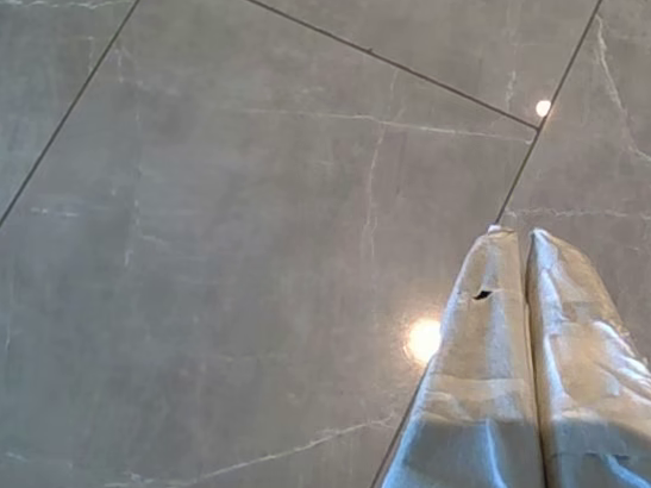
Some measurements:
Question: What's the range from the camera to point <68, 161>?
Answer: Relative to the camera, point <68, 161> sits at a depth of 80.0 cm.

Question: Point <331, 263> is how far from the camera?
Answer: Measured from the camera, point <331, 263> is 74.7 cm away.

Question: Looking at this photo, what's the depth of point <221, 362>?
Answer: From the viewpoint of this photo, point <221, 362> is 73.2 cm away.

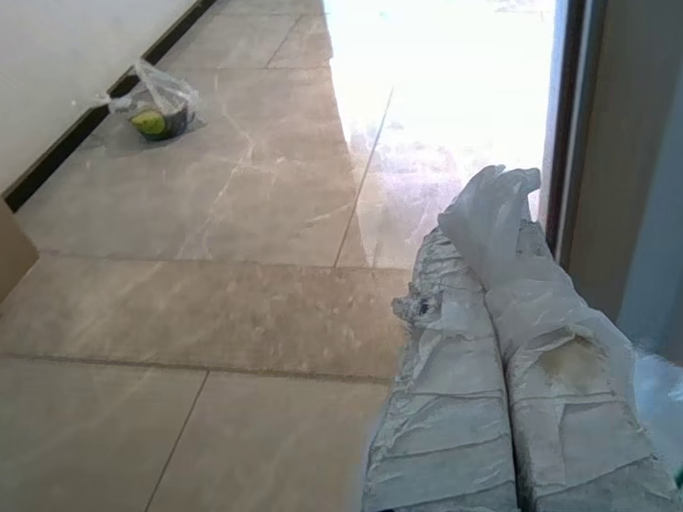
Question: What's the range from the camera to point <581, 233>?
Answer: Relative to the camera, point <581, 233> sits at a depth of 67.1 cm.

Question: Point <39, 234> is how far from the camera?
Answer: Measured from the camera, point <39, 234> is 142.1 cm away.

Question: Looking at this photo, what's the depth of point <627, 12>?
Answer: From the viewpoint of this photo, point <627, 12> is 49.8 cm away.

